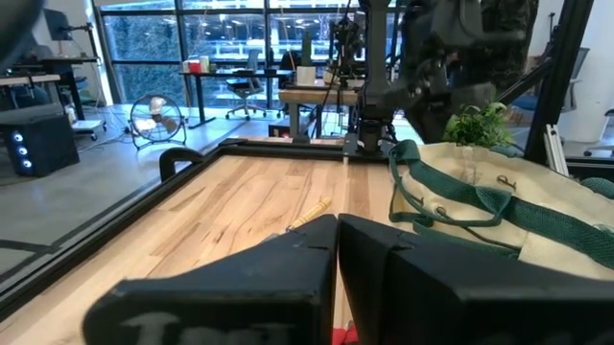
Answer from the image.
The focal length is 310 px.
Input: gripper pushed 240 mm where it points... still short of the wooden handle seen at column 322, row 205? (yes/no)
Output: Yes
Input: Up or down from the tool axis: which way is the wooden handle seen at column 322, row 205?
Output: Down
